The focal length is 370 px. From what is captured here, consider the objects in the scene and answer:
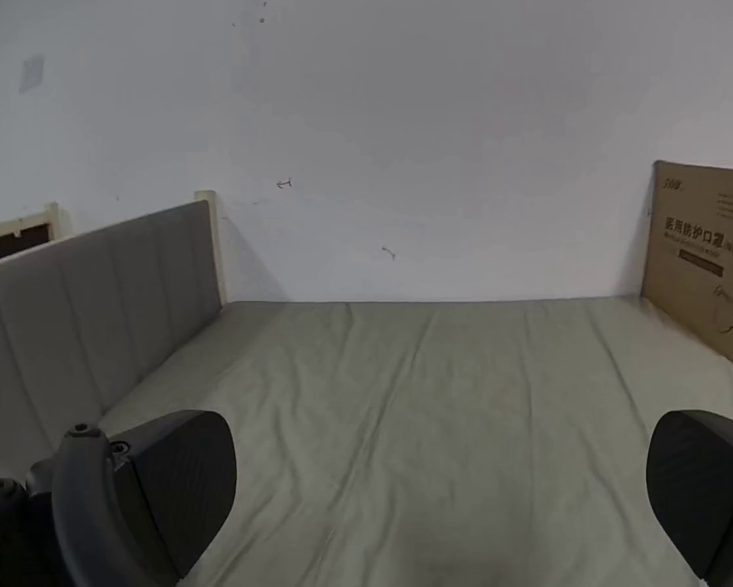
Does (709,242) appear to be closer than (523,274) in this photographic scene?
Yes

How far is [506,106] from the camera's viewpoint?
3.125ft

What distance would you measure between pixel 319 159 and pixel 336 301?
45.8 centimetres

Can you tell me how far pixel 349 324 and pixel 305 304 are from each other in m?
0.22

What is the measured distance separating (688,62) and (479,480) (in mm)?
1451

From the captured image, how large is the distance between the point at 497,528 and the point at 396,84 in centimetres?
108.9

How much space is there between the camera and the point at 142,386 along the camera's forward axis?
76.6cm

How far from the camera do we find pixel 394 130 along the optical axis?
1026mm

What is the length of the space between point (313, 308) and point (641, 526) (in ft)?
3.35

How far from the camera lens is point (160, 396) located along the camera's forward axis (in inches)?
28.87

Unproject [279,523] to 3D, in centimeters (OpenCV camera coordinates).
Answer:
(-13.3, 32.0, 45.7)

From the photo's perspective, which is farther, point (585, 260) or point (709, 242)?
point (585, 260)

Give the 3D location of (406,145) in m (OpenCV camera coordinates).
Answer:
(0.110, -0.438, 1.037)

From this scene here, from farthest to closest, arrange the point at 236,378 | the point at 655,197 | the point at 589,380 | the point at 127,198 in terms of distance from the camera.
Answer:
the point at 127,198 → the point at 655,197 → the point at 236,378 → the point at 589,380

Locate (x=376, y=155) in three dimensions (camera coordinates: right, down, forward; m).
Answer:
(0.022, -0.411, 1.060)

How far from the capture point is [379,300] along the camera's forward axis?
1.22 metres

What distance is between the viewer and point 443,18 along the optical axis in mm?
878

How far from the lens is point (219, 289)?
1.21 meters

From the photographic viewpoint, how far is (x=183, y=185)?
116.8 cm

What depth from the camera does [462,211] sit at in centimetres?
108.7

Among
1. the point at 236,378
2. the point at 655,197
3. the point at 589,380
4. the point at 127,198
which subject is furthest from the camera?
the point at 127,198

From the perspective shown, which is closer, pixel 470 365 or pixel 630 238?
pixel 470 365

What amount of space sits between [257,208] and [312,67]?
47.9 centimetres
